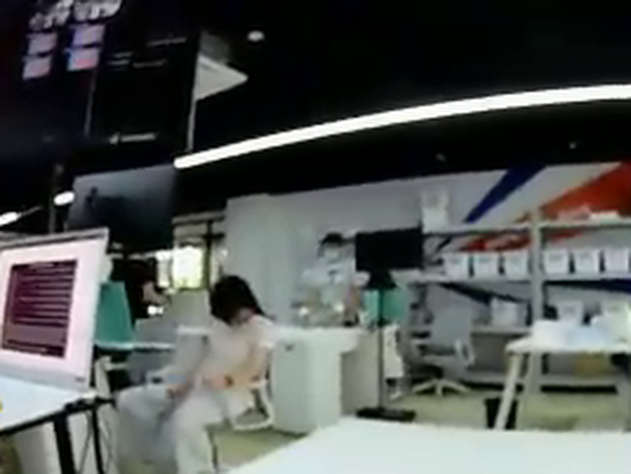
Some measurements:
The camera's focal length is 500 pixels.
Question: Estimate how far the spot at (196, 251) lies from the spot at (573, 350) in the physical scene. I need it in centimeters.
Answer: The distance is about 440.9 cm.

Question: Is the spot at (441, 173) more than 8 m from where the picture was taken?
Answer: no

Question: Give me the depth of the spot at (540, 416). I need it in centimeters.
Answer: 343.0 cm from the camera.

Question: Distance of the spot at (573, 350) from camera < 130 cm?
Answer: no

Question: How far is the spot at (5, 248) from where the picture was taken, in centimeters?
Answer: The camera is 84.0 cm from the spot at (5, 248).

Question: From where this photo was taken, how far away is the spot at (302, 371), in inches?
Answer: Approximately 141.3 in.

